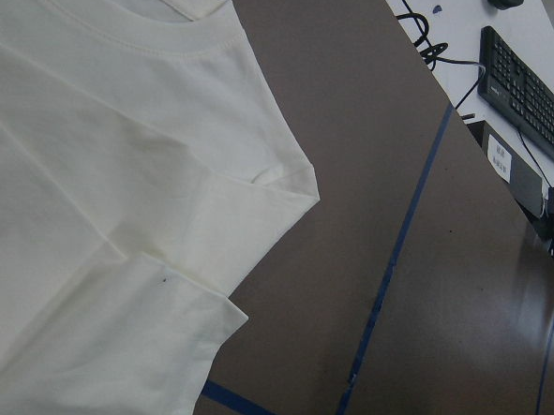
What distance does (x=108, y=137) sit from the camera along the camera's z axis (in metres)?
0.257

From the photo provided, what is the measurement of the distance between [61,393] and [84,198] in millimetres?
106

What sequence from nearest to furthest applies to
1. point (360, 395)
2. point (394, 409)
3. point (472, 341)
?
point (360, 395) → point (394, 409) → point (472, 341)

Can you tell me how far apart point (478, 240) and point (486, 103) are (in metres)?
0.368

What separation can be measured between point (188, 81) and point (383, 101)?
0.220 m

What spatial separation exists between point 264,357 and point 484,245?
14.19 inches

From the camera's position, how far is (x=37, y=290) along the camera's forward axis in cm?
22.1

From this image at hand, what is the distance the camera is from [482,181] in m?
0.559

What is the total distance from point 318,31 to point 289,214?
0.563 ft

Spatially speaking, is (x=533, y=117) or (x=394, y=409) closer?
(x=394, y=409)

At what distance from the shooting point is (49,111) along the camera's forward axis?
0.237 metres

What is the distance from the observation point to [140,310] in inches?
10.04

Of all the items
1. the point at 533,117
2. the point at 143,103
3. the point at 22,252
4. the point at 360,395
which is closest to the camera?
the point at 22,252

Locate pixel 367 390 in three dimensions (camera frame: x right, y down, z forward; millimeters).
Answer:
(81, 163, 387)

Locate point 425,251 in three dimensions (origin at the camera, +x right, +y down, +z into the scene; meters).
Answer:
(0.157, 0.047, 0.464)

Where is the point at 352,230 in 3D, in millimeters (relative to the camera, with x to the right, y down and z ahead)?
(68, 21, 392)

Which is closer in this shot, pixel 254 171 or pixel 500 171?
pixel 254 171

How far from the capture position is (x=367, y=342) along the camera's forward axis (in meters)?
0.392

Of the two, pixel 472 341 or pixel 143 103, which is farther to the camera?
pixel 472 341

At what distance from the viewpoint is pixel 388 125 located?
44.0cm

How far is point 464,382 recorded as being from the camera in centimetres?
49.3

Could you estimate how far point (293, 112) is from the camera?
0.357 meters

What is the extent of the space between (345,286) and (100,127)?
0.235m
